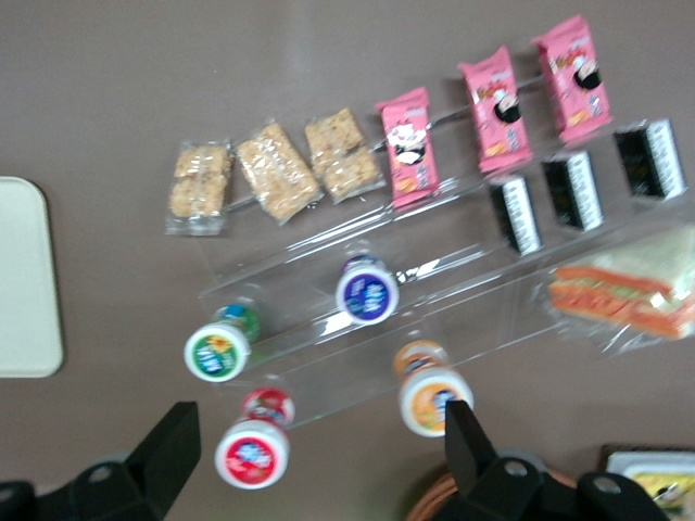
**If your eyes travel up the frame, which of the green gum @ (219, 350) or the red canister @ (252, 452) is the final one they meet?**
The green gum

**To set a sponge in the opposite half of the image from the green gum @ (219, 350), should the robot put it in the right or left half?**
Right

